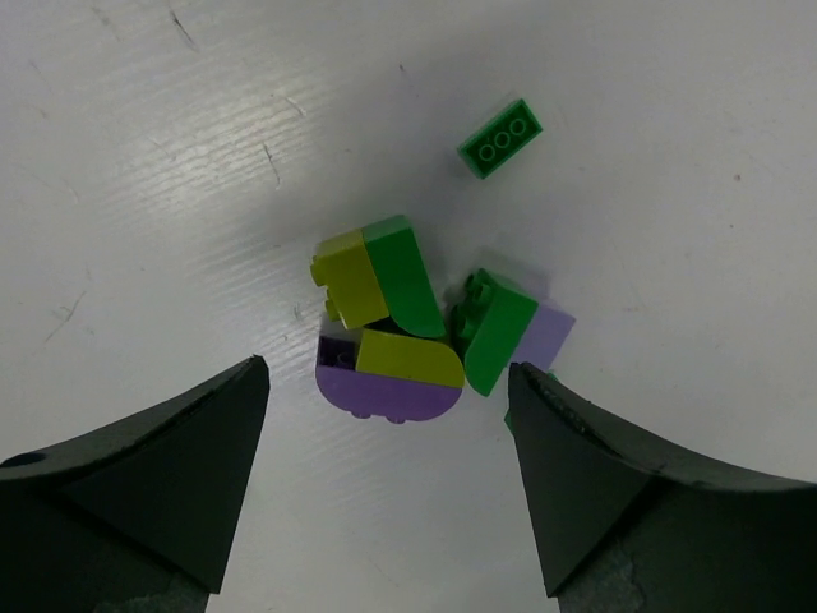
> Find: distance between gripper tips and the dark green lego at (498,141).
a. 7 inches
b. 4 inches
b. 4 inches
